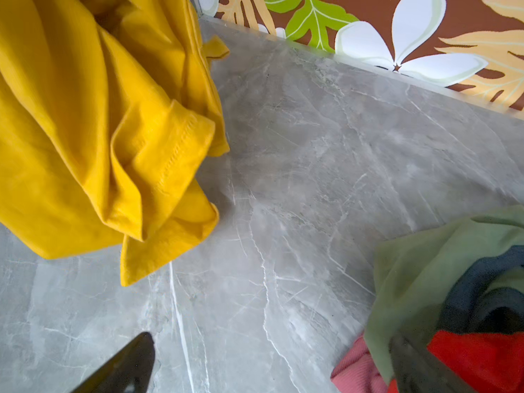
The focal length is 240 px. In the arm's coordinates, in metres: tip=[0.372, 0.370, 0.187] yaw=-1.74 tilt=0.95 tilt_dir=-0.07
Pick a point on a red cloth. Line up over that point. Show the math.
Red cloth: pixel (358, 381)
Going straight down, the gripper lands at: (289, 342)
Offset right in the image ≈ 0.059 m
Offset up in the image ≈ -0.027 m
Image right, in the arm's axes = (cos(yaw), sin(yaw)) = (cos(-1.74), sin(-1.74)) = (-0.168, -0.986)
Image up, in the arm's axes = (-sin(yaw), cos(yaw)) = (0.986, -0.168)
Move = offset right * image right + offset up * image up = 0.059 * (-0.168, -0.986) + (-0.027) * (0.986, -0.168) = (-0.037, -0.054) m
Goal = tip + move = (0.372, 0.370) + (-0.037, -0.054) = (0.335, 0.316) m
Length of the move = sqrt((-0.037)^2 + (-0.054)^2) = 0.065 m
Lined up before moving (within 0.02 m)? 0.065 >= 0.02, so no
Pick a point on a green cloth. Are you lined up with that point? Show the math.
Green cloth: pixel (424, 261)
Going straight down, the gripper lands at: (289, 342)
Offset right in the image ≈ 0.116 m
Offset up in the image ≈ 0.054 m
Image right, in the arm's axes = (cos(yaw), sin(yaw)) = (cos(-1.74), sin(-1.74)) = (-0.168, -0.986)
Image up, in the arm's axes = (-sin(yaw), cos(yaw)) = (0.986, -0.168)
Move = offset right * image right + offset up * image up = 0.116 * (-0.168, -0.986) + 0.054 * (0.986, -0.168) = (0.034, -0.123) m
Goal = tip + move = (0.372, 0.370) + (0.034, -0.123) = (0.406, 0.247) m
Length of the move = sqrt(0.034^2 + (-0.123)^2) = 0.128 m
Lined up (within 0.02 m)? 0.128 >= 0.02, so no
